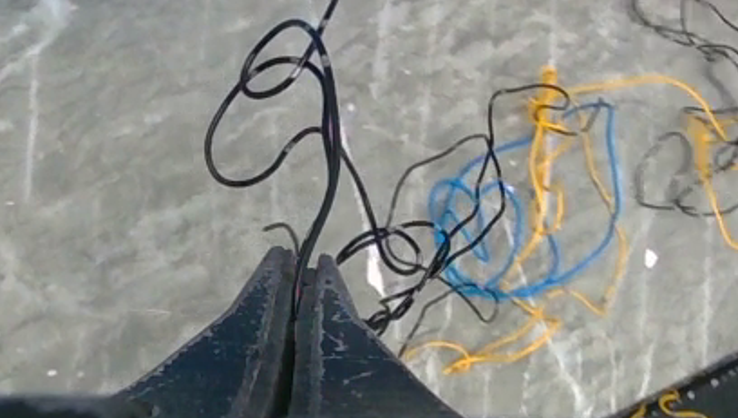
Q1. Report the depth value at pixel (471, 13).
[a] 0.252 meters
[b] 0.405 meters
A1. [b] 0.405 meters

Q2. Compared with pixel (46, 91), is pixel (603, 375) closer to the camera?
[a] No
[b] Yes
A2. [a] No

Q3. Is pixel (225, 243) further away from the camera than pixel (735, 105)?
[a] No
[b] Yes
A3. [a] No

